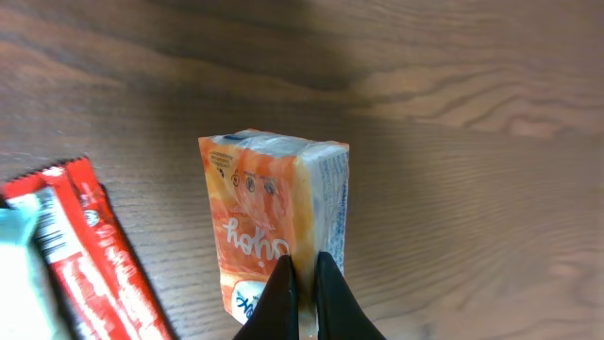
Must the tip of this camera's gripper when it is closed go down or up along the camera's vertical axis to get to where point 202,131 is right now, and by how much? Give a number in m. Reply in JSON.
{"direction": "up", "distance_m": 0.056}

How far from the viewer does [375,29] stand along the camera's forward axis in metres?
0.235

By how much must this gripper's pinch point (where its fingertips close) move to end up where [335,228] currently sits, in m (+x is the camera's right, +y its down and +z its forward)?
(0.012, -0.015, 0.006)

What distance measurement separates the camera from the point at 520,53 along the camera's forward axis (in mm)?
337

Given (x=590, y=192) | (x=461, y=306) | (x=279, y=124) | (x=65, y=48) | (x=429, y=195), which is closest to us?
(x=65, y=48)

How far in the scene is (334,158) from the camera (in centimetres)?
9.5

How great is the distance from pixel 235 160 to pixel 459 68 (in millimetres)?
268

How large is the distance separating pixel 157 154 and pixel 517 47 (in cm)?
38.1

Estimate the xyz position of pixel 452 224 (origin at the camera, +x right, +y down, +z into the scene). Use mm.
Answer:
(145, 53, 289)

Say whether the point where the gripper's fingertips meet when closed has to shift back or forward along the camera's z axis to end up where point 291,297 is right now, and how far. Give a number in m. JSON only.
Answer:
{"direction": "back", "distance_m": 0.026}

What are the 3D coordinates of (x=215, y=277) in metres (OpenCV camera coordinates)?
(-0.050, 0.065, 0.182)

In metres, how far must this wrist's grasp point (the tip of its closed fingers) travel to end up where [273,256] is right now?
0.012

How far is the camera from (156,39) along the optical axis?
0.162 metres

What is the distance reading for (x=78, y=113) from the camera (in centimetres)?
14.7

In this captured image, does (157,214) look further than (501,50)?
No

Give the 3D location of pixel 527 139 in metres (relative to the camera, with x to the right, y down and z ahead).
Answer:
(0.263, -0.034, 0.350)

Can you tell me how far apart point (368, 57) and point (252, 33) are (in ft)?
0.305

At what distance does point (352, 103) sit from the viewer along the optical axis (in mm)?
227

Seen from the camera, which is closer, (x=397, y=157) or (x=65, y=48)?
(x=65, y=48)

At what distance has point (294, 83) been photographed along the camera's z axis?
0.667ft

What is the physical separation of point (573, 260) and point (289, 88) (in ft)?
1.566

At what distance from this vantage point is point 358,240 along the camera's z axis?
234mm

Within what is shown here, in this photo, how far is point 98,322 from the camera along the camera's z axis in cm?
14.6

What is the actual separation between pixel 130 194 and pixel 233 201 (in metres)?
0.083

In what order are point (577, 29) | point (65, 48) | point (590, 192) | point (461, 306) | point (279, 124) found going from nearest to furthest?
point (65, 48) → point (279, 124) → point (461, 306) → point (577, 29) → point (590, 192)

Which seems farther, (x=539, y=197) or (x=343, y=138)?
(x=539, y=197)

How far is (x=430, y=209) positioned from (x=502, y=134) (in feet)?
0.441
